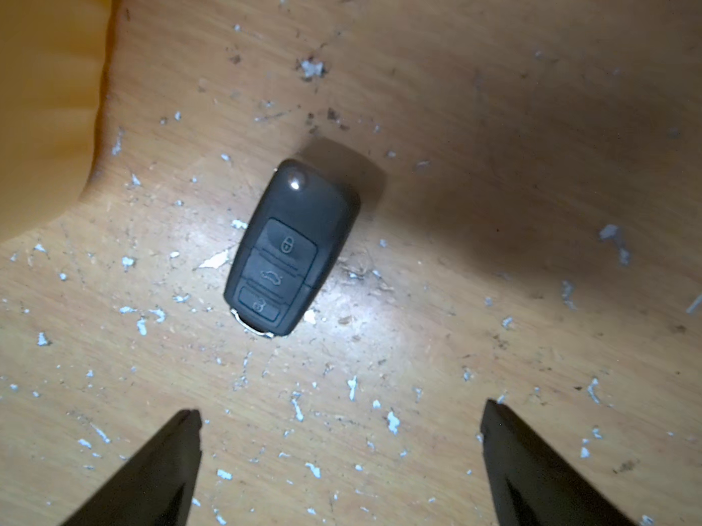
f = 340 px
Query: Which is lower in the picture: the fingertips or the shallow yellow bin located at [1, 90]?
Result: The fingertips
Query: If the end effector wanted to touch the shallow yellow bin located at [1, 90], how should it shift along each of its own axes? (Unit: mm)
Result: Left 80 millimetres, then up 80 millimetres, then forward 23 millimetres
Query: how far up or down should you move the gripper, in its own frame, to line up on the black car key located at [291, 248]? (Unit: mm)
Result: Up 31 millimetres
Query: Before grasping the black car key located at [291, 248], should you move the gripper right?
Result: No
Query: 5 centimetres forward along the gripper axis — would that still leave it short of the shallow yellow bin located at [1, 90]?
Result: No
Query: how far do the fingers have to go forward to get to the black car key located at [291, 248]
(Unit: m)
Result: 0.040 metres
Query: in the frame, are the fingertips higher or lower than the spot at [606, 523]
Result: Higher
